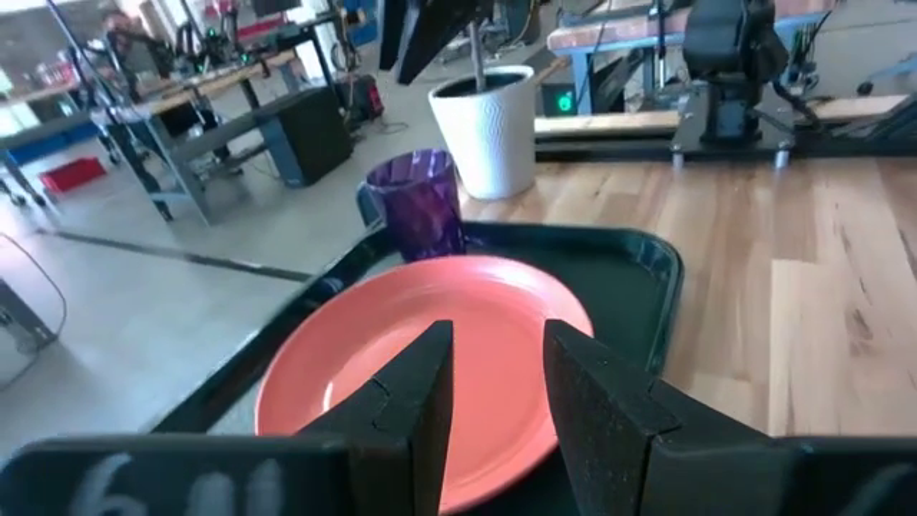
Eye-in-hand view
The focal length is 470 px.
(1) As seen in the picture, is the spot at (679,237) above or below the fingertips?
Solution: Above.
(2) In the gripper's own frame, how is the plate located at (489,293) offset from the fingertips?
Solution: Right: 0.5in, then down: 4.5in, then forward: 11.4in.
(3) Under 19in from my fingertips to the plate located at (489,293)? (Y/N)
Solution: Y.
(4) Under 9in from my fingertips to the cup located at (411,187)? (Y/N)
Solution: N.
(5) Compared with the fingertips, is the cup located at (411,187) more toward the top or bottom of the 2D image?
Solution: Top.
